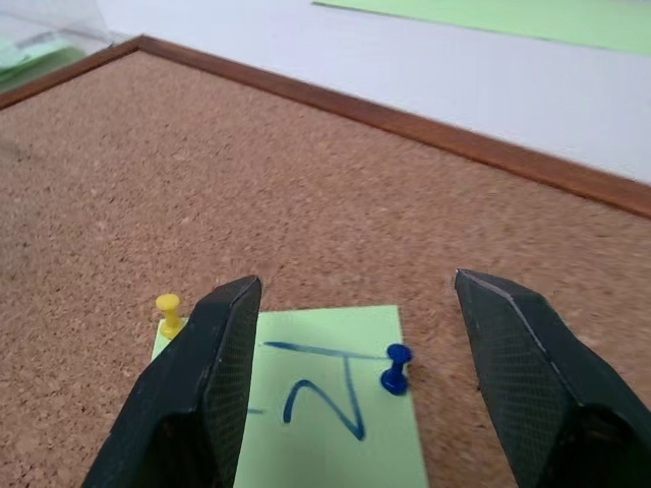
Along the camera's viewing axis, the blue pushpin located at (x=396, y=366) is 10.4 cm out.
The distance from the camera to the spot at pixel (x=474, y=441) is 9.8 cm.
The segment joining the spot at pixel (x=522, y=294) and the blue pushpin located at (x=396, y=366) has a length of 3.7 cm.
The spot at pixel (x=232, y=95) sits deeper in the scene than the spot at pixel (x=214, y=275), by 9.1 cm.
